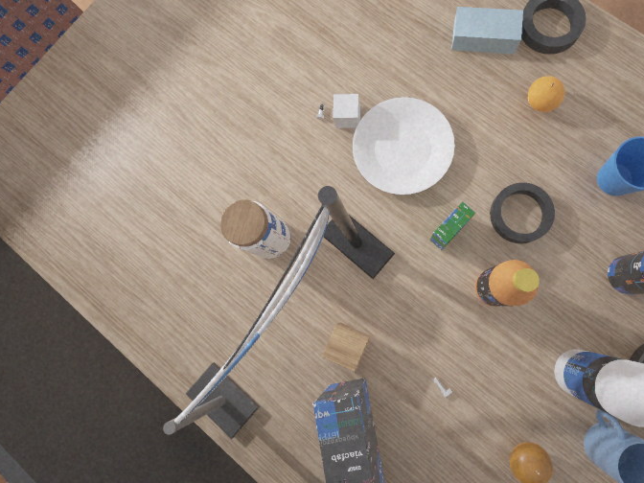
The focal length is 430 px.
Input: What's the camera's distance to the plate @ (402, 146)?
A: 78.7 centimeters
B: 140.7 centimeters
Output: A
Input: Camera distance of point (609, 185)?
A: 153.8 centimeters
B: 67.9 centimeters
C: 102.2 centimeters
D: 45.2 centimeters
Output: B
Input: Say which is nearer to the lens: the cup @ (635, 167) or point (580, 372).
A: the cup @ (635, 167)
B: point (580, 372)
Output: B
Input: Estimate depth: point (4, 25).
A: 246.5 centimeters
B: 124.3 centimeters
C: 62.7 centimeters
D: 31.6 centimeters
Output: B
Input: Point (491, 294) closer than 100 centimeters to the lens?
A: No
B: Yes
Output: B
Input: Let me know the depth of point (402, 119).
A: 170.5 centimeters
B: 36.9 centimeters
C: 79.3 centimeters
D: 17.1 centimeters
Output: C
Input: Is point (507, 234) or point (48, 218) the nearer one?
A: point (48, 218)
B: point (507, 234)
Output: B
